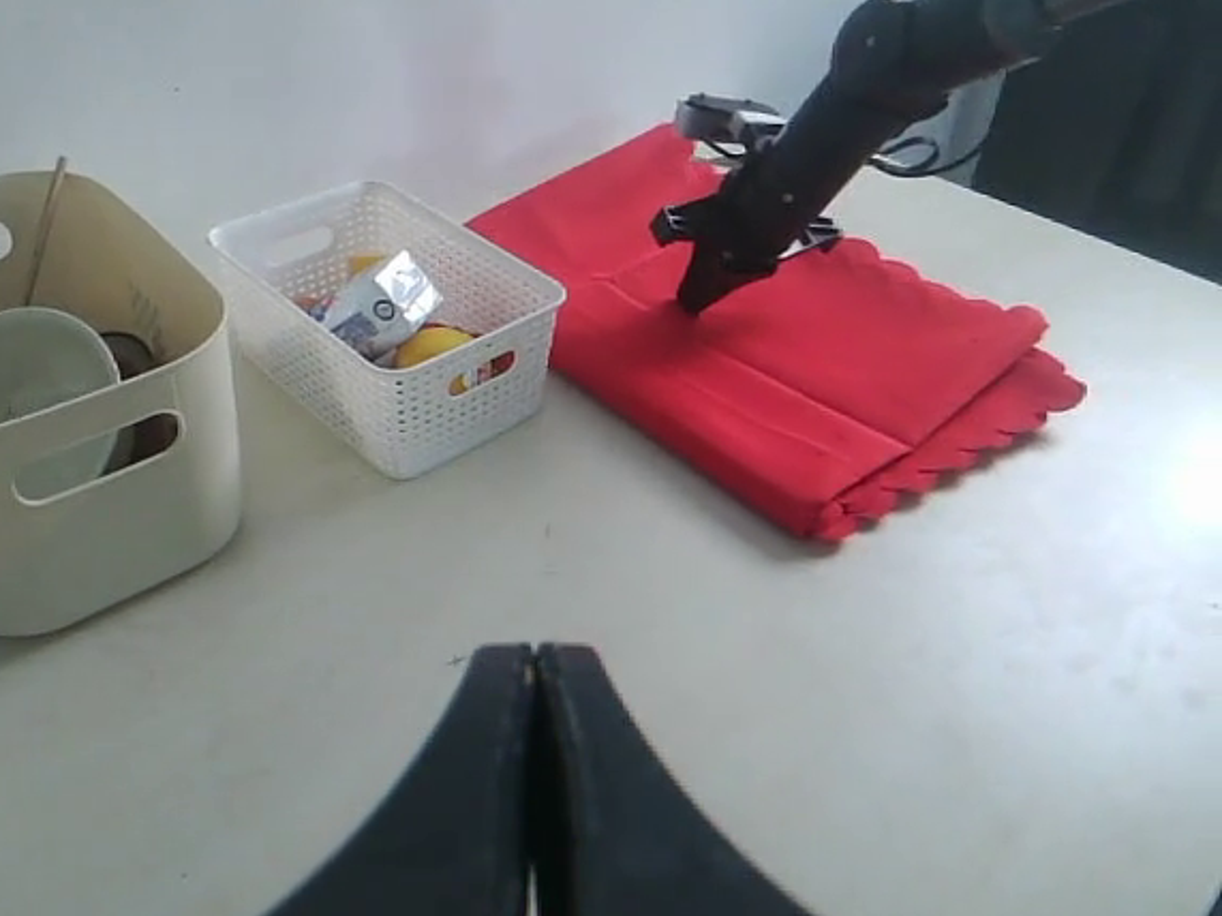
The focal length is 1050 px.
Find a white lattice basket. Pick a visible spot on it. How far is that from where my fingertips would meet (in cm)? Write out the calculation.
Where the fingertips would meet: pixel (547, 721), depth ≈ 12.0 cm
White lattice basket: pixel (401, 418), depth ≈ 61.3 cm
Forward = object depth - fingertip depth = 61.3 - 12.0 = 49.3 cm
Right of the fingertips ≈ -7.8 cm
Down from the fingertips ≈ -4.5 cm
Total distance = √(forward² + right² + down²) = √(49.3² + (-7.8)² + (-4.5)²) = 50.1 cm
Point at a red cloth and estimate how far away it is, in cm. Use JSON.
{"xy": [844, 382], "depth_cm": 72.8}
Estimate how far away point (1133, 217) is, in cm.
207.0
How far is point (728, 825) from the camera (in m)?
0.477
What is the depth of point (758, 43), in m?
1.122
